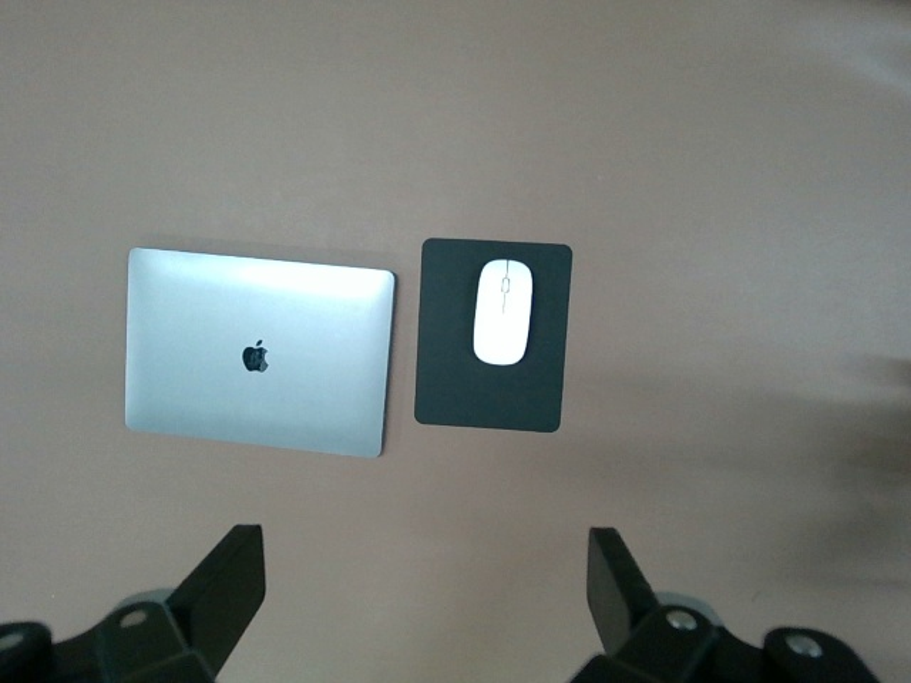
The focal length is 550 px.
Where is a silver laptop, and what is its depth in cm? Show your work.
Location: (264, 352)
Opposite edges: (127, 340), (388, 364)
Span in the image = sqrt((388 - 127)**2 + (364 - 340)**2) = 262 px
Actual span ~ 30.6 cm
Distance = focal length * actual span / span in the image = 550 * 30.6 / 262 = 64.2 cm
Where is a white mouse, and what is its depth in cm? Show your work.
Location: (504, 285)
Opposite edges: (497, 365), (508, 260)
Span in the image = sqrt((508 - 497)**2 + (365 - 260)**2) = 106 px
Actual span ~ 11.5 cm
Distance = focal length * actual span / span in the image = 550 * 11.5 / 106 = 59.7 cm
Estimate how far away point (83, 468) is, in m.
0.657
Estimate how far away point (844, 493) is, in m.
0.612
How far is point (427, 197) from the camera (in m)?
0.602
